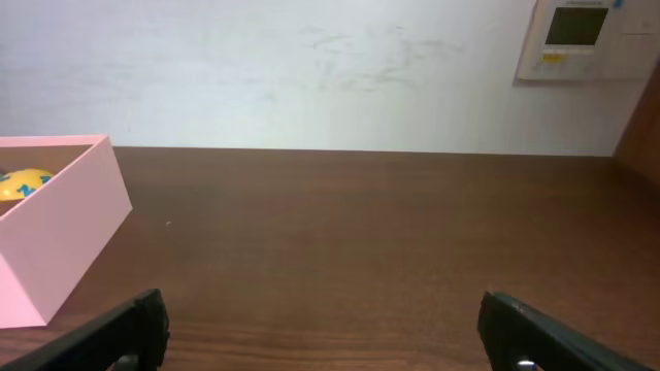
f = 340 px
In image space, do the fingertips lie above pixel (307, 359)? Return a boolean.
True
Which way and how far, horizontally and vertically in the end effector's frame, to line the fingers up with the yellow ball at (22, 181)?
Left by 33.5 cm, then down by 7.7 cm
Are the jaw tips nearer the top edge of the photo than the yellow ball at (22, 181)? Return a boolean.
False
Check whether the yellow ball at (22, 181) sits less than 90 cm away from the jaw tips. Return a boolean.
True
